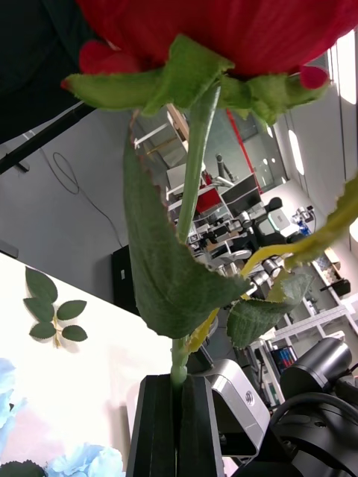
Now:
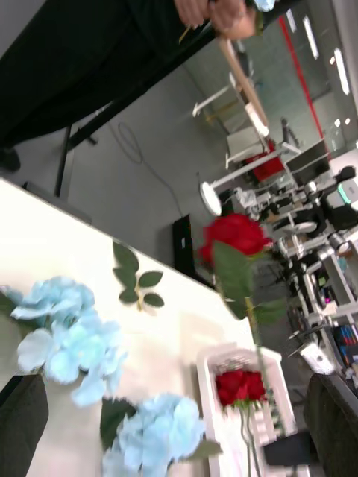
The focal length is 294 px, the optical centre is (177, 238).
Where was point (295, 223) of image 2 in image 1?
[232, 251]
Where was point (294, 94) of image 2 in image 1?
[226, 134]
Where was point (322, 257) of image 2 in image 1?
[258, 282]
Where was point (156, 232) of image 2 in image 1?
[93, 264]
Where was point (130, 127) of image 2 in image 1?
[67, 156]
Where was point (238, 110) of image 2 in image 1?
[176, 146]
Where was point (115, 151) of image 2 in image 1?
[49, 180]
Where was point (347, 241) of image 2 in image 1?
[279, 266]
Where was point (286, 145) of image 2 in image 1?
[221, 179]
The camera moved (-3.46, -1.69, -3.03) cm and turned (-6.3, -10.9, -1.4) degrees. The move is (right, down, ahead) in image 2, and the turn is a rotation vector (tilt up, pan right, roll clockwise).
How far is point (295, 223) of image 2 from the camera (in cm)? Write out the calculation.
Same point in image 1: (232, 251)
Lens distortion: small
Without the rotation = (232, 251) rotated by (6.3, 10.9, 1.4) degrees = (293, 220)
Shift in y = 220 − 223 = -3 px, too small to triangulate
Estimated depth ≈ 222.4 cm
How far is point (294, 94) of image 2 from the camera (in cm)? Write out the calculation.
Same point in image 1: (226, 134)
Lens distortion: small
Without the rotation = (226, 134) rotated by (6.3, 10.9, 1.4) degrees = (293, 91)
Shift in y = 91 − 94 = -3 px, too small to triangulate
Estimated depth ≈ 550.6 cm
